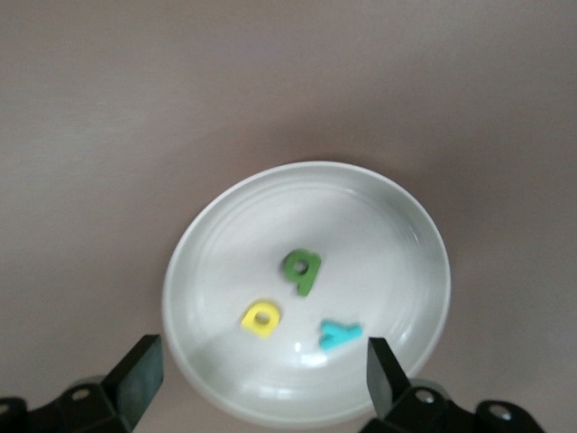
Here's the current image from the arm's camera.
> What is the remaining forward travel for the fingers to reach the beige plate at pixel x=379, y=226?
9.2 cm
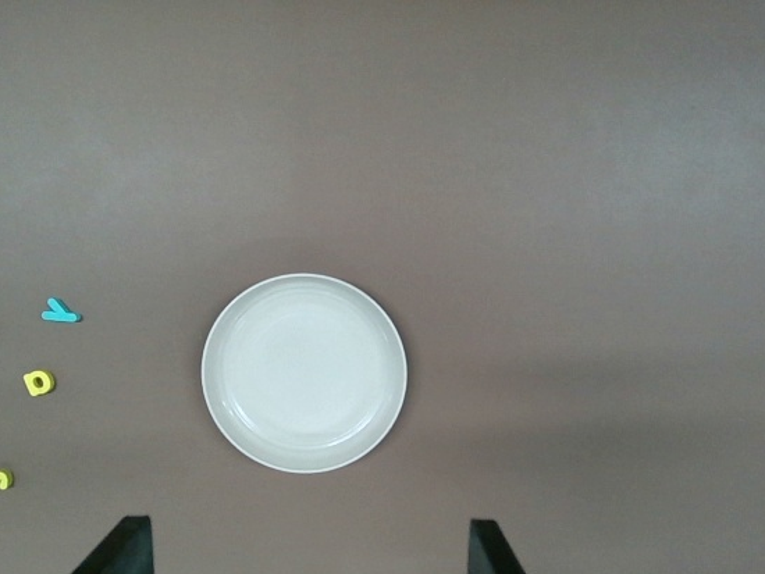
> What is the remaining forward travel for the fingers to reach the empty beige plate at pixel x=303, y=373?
37.7 cm
